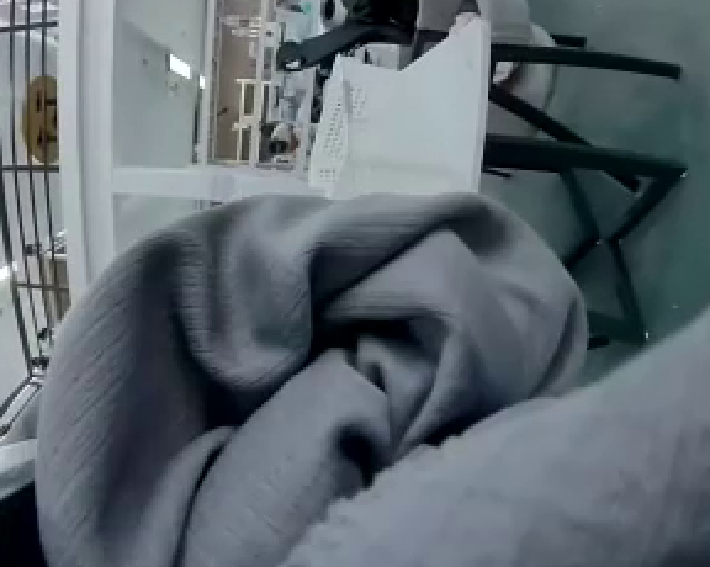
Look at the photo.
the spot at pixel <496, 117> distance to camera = 94.6 centimeters
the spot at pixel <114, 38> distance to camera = 219.1 centimeters
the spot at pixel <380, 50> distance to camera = 306.6 centimeters
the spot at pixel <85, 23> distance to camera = 204.9 centimeters
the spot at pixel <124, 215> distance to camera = 314.4 centimeters
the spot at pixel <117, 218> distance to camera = 290.5 centimeters
